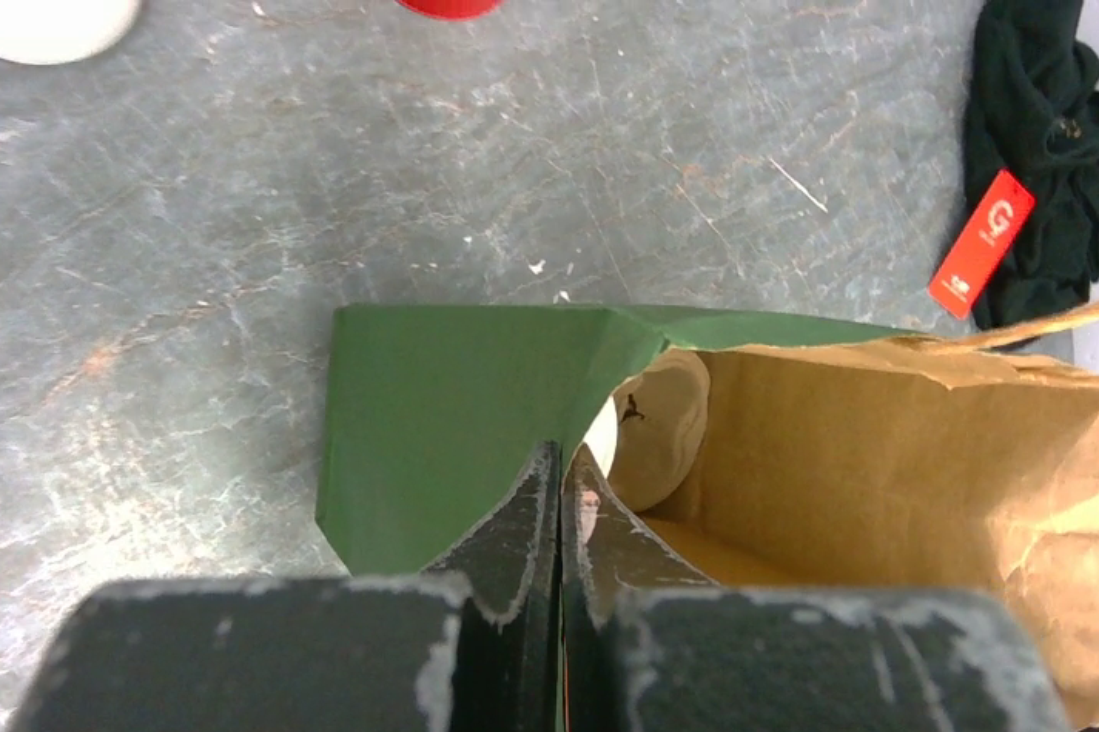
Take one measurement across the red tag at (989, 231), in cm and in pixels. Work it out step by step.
Physical size ≈ 12.6 cm
Opposite edges: (944, 307), (1019, 183)
Size in pixels = √((1019 - 944)² + (307 - 183)²) = 145 px
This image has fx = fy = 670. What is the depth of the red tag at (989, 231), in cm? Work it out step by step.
Depth = focal length · physical size / size in pixels = 670 · 12.6 / 145 = 58.2 cm
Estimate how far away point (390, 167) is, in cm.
36.9
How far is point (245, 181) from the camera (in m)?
0.34
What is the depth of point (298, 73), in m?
0.35
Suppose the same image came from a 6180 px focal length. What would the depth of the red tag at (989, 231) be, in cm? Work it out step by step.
Depth = focal length · physical size / size in pixels = 6180 · 12.6 / 145 = 537.0 cm
